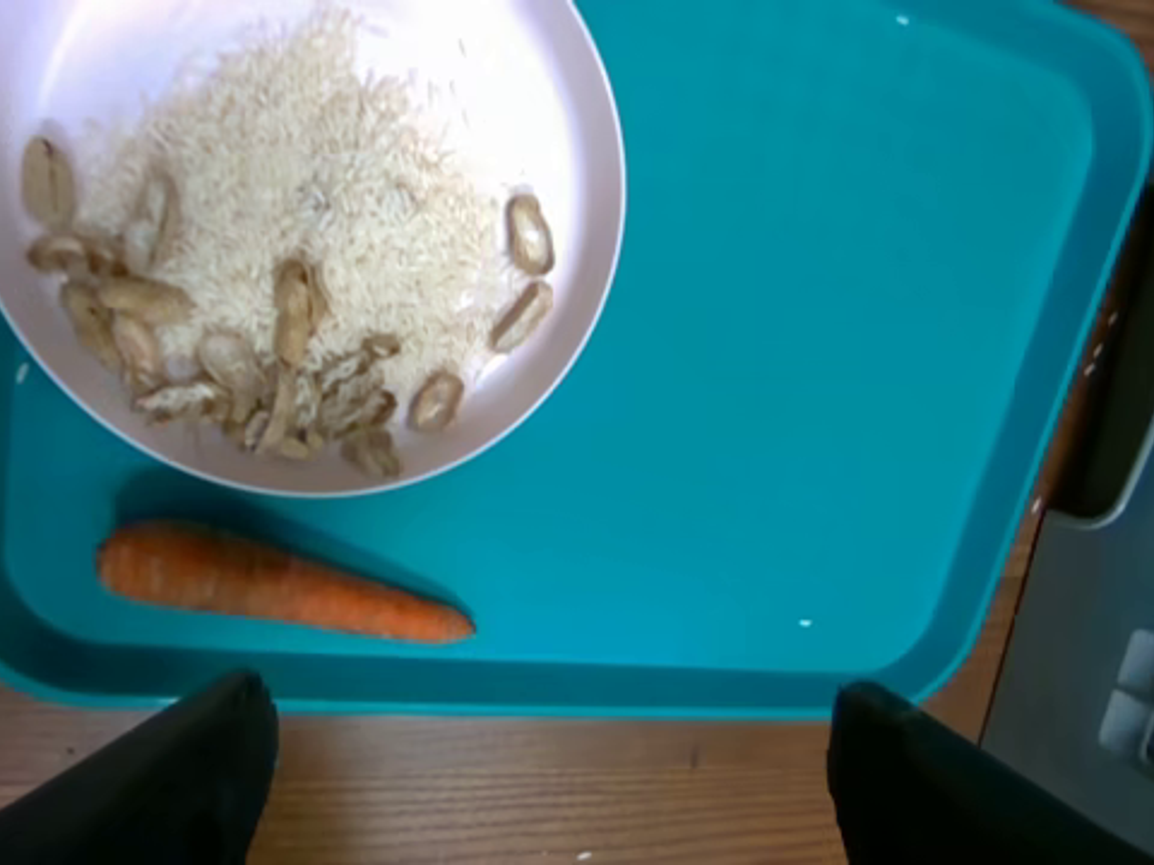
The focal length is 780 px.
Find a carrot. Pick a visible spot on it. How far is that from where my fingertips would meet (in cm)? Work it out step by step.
Where the fingertips would meet: at (547, 711), depth ≈ 9.5 cm
Carrot: at (181, 565), depth ≈ 23.9 cm
Forward = object depth − fingertip depth = 23.9 − 9.5 = 14.4 cm
Right of the fingertips ≈ -11.4 cm
Down from the fingertips ≈ 0.6 cm
Straight-line distance = √(forward² + right² + down²) = √(14.4² + (-11.4)² + 0.6²) = 18.4 cm
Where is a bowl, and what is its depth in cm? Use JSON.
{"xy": [63, 61], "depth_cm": 21.0}
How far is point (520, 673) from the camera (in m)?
0.313
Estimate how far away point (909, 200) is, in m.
0.307
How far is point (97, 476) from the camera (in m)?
0.250
